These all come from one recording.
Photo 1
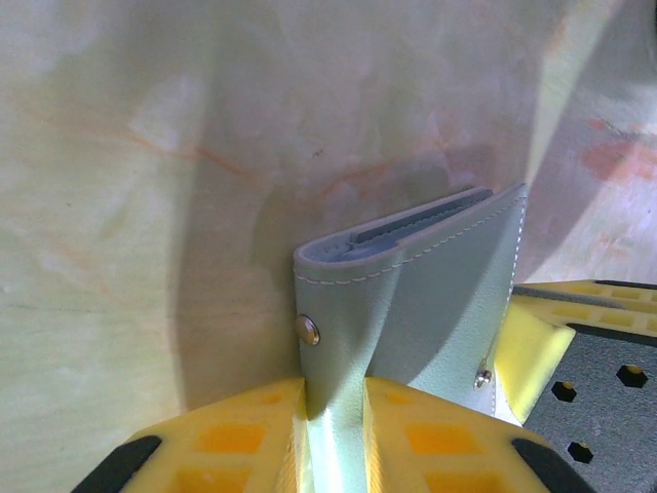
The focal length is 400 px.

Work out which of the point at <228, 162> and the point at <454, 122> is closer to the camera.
point at <228, 162>
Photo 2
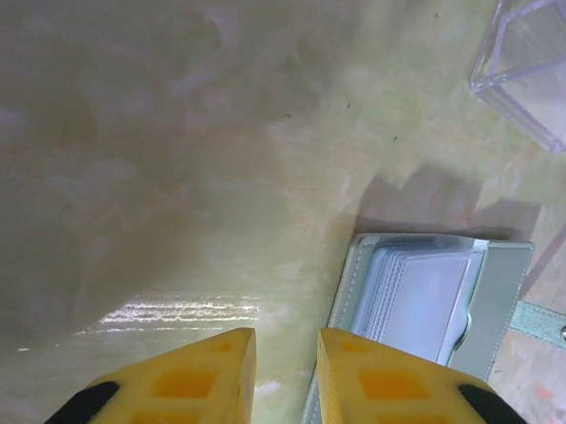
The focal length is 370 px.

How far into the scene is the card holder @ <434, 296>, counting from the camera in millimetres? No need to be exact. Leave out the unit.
166
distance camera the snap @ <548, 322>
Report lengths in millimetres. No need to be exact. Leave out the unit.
239
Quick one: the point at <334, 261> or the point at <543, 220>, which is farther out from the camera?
point at <543, 220>
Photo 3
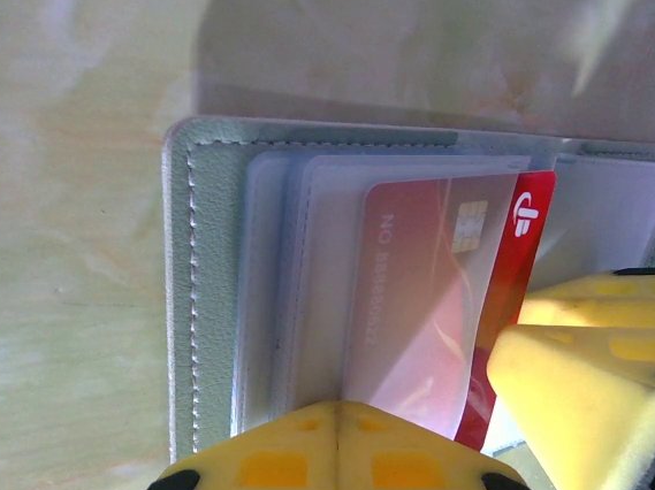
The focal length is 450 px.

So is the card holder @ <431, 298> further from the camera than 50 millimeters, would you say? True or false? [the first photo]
True.
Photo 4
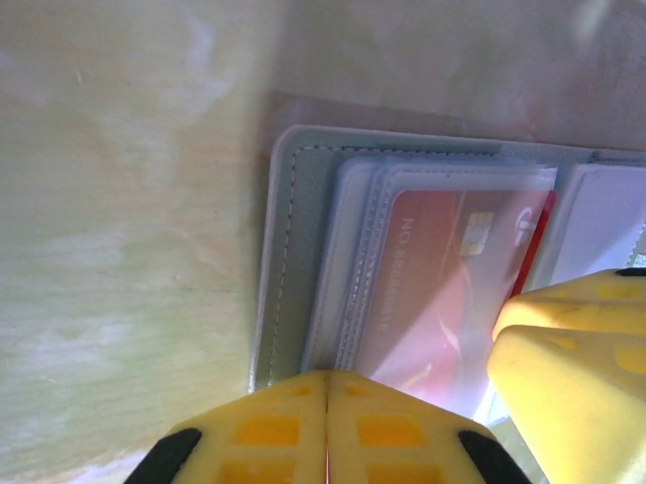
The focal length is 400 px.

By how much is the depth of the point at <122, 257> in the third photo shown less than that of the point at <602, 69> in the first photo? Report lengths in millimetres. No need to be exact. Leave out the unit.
91
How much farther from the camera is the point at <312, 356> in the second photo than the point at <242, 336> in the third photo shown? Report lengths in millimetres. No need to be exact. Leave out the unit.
72
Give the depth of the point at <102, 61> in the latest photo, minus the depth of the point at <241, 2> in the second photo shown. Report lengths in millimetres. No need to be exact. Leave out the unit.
-42
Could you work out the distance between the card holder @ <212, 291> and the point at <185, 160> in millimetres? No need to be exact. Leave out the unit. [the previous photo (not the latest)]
22
